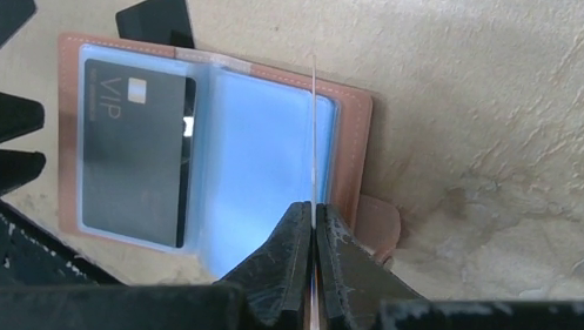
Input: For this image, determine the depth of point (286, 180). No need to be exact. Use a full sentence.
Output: Seen from the camera, point (286, 180) lies at a depth of 21 cm.
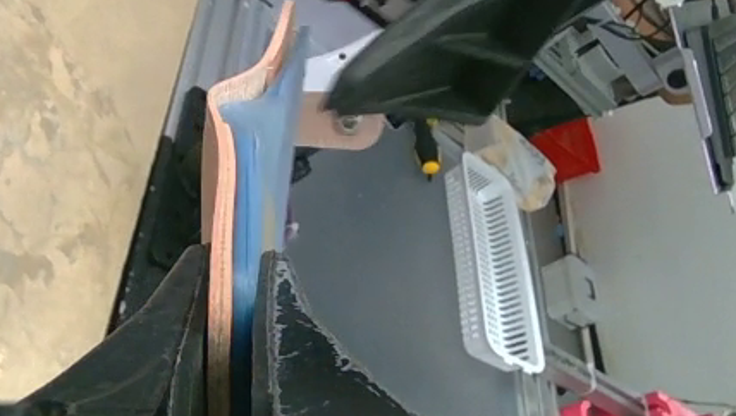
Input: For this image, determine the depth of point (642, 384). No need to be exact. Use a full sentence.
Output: Seen from the camera, point (642, 384) lies at a depth of 268 cm.
